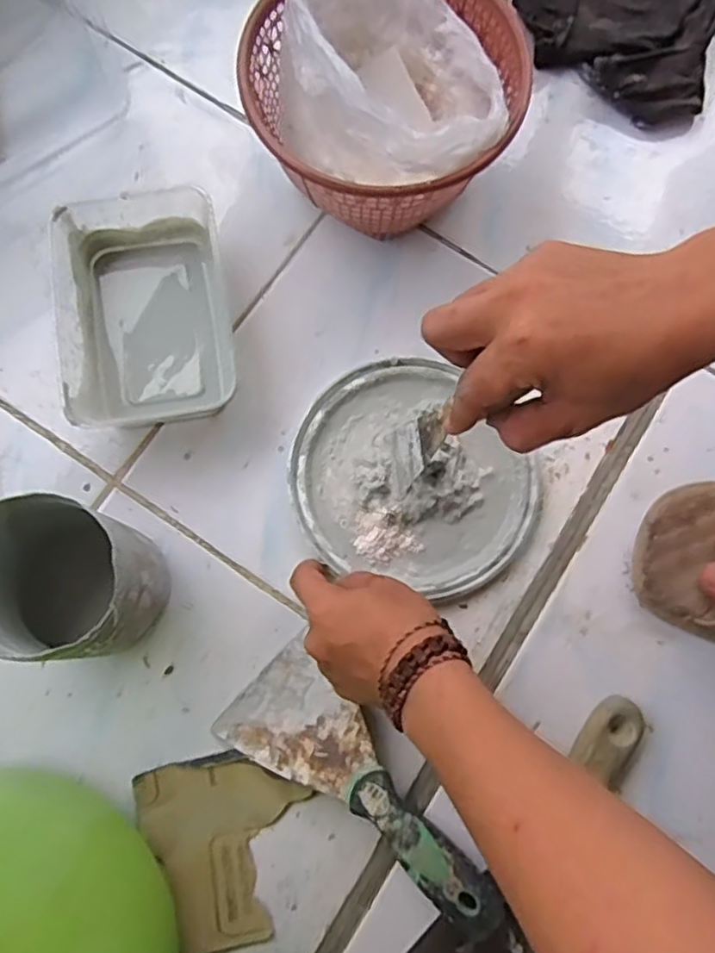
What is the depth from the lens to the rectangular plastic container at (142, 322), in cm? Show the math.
Edge pixels: (144, 191), (144, 427)
Physical size across the view: about 17.2 cm
Size in the image = 427 - 191 = 236 px
Focal length: about 680 px
Distance = focal length * physical size / size in the image = 680 * 17.2 / 236 = 49.6 cm
